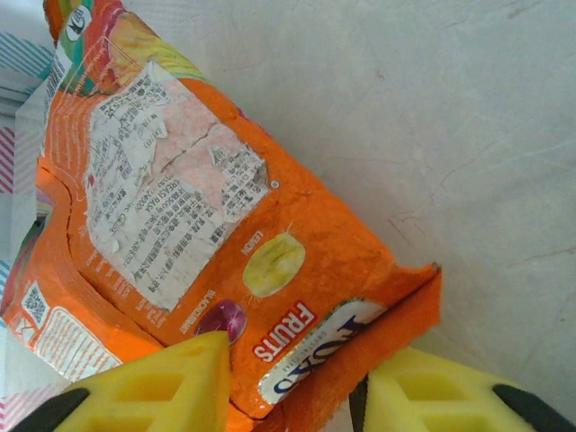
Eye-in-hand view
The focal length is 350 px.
Q1. How much is the distance from the surface at <195, 239> to the surface at <316, 314>?
A1. 3.2 cm.

Q2. depth from camera for the surface at <347, 37>
A2. 10.7 cm.

Q3. depth check: the surface at <32, 391> beyond the surface at <235, 282>? Reply YES or NO.
A3. YES.

